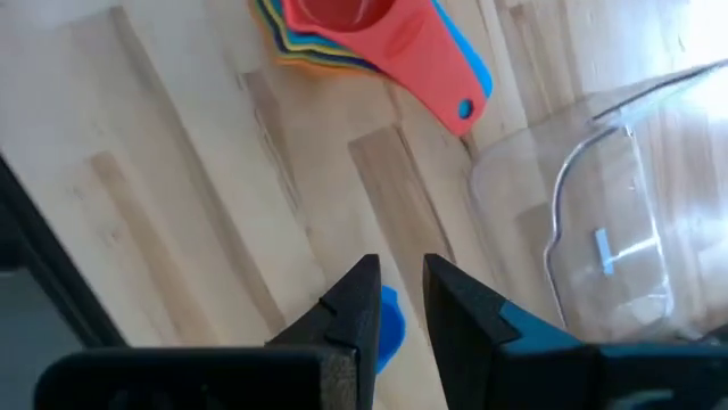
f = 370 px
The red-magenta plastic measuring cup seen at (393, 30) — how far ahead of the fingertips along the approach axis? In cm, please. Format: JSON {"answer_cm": 9.5}
